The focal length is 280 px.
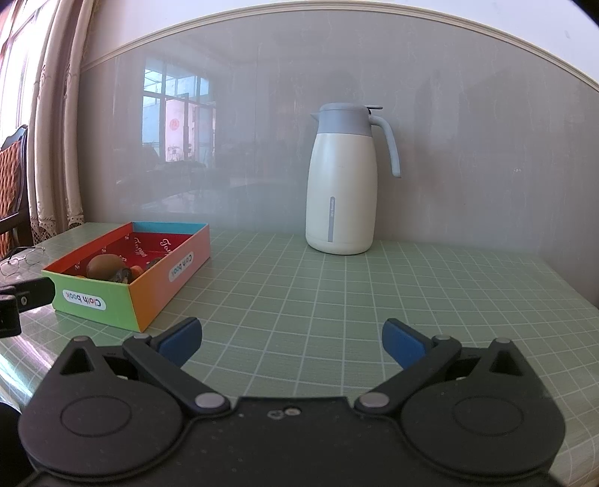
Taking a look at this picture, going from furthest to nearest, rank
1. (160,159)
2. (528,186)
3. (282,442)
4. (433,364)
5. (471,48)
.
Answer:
1. (160,159)
2. (528,186)
3. (471,48)
4. (433,364)
5. (282,442)

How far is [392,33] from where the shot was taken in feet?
1.40

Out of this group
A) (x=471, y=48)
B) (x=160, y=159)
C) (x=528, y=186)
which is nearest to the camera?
(x=471, y=48)

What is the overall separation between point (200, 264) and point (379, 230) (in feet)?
1.22

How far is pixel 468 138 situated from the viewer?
1.550ft

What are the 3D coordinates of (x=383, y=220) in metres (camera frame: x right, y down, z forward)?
(0.192, -0.075, 0.571)

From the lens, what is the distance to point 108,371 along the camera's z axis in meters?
0.06

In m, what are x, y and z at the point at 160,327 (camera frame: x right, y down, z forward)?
(-0.146, 0.078, 0.274)

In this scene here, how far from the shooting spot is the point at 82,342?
0.232ft

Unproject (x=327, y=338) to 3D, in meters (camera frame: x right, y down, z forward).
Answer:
(0.034, 0.083, 0.272)

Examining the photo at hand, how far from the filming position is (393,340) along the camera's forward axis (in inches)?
4.64

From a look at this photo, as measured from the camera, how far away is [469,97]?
1.439ft

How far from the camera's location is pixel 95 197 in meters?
0.71

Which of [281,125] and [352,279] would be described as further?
[281,125]

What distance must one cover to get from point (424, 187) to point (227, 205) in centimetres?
44.2

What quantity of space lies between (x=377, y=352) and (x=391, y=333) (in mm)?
144

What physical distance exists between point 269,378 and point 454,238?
522mm

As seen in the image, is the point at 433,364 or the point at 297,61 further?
the point at 297,61

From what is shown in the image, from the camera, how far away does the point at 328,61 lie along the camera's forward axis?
18.92 inches

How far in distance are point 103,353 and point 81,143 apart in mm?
946

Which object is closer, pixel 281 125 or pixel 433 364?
pixel 433 364

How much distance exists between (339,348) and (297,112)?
18.92 inches

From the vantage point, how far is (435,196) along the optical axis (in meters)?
0.53
